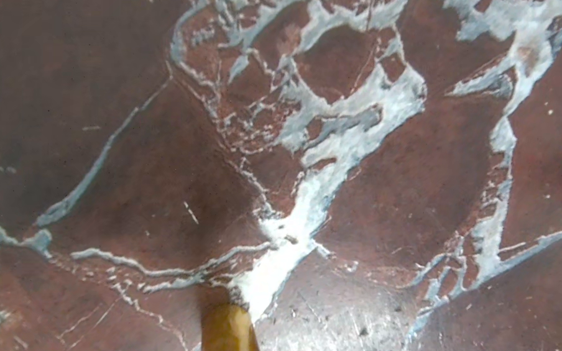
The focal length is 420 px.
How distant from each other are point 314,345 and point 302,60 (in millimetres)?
94

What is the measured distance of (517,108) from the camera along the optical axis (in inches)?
5.97

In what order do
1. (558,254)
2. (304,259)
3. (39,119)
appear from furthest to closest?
(558,254) → (304,259) → (39,119)

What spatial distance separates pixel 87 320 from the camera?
134mm

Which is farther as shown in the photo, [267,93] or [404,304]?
[404,304]

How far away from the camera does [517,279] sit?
6.45 inches

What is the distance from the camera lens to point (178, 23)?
125 mm

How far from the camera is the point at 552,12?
0.148 m

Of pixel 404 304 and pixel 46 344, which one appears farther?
pixel 404 304

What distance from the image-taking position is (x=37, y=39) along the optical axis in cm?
11.8

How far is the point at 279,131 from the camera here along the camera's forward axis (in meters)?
0.137

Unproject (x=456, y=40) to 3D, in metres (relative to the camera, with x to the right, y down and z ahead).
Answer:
(0.058, -0.042, 0.143)

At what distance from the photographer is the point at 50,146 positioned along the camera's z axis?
124 mm

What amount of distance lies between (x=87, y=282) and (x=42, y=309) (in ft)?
0.055

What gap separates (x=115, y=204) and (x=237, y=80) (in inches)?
2.10

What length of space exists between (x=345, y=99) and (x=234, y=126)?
1.47 inches

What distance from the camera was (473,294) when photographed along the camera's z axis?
0.161m

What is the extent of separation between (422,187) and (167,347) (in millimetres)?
103

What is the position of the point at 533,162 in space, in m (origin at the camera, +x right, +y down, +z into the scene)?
(0.091, -0.004, 0.157)

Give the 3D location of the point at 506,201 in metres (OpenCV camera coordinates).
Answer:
(0.082, 0.009, 0.157)

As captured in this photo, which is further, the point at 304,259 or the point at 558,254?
the point at 558,254

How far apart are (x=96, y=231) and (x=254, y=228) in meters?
0.051

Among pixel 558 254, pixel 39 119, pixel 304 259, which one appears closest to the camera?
pixel 39 119
